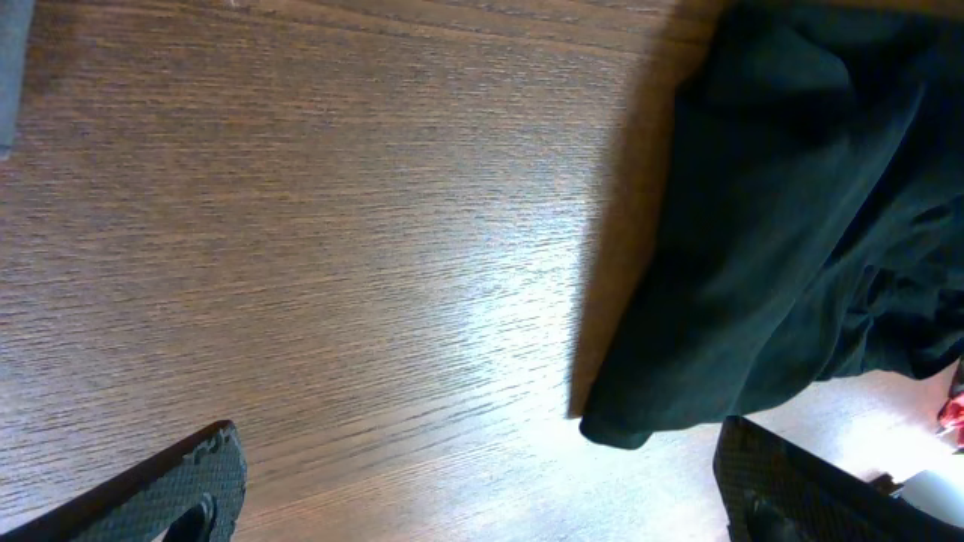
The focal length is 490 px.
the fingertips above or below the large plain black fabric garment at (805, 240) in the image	below
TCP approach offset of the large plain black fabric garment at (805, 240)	12 centimetres
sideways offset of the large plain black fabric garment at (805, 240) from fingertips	right by 14 centimetres
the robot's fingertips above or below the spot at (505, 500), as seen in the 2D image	above
